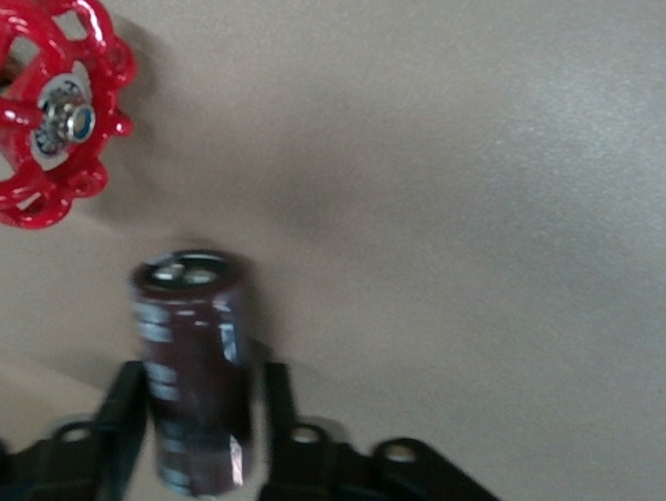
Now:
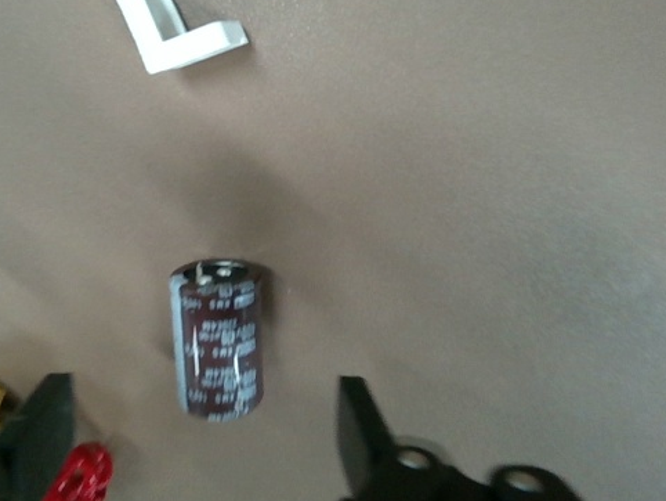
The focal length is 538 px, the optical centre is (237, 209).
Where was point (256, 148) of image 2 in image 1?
out of view
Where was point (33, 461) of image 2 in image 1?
on the gripper
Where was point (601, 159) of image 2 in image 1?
out of view
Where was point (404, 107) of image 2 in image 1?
out of view
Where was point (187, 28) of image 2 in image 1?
out of view
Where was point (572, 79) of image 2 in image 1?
out of view
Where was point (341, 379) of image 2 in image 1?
on the gripper
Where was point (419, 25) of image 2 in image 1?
out of view
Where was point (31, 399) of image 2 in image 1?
on the gripper
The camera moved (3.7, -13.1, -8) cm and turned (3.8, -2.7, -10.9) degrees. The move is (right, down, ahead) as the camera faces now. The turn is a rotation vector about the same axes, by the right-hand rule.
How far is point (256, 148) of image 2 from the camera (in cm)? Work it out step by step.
Match in image 1: out of view, so can't triangulate
Depth: about 17.9 cm
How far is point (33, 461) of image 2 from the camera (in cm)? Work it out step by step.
Match in image 1: it moves with the camera, so can't triangulate
Depth: about 12.5 cm
